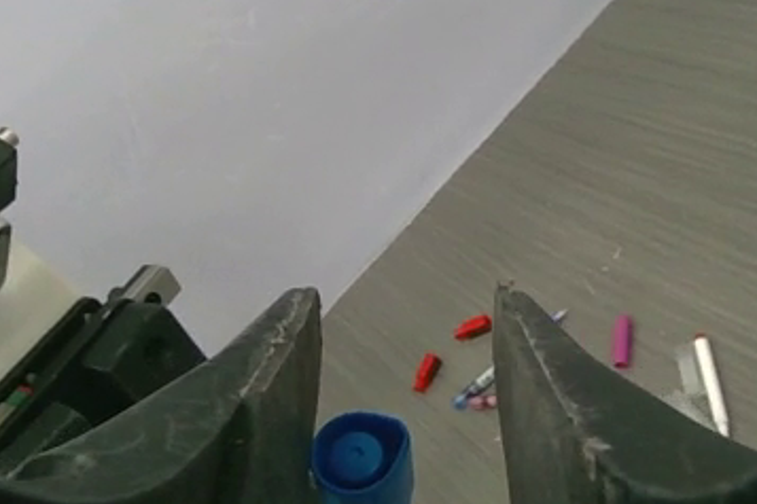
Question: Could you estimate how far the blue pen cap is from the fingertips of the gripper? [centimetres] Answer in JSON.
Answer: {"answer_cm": 2.7}

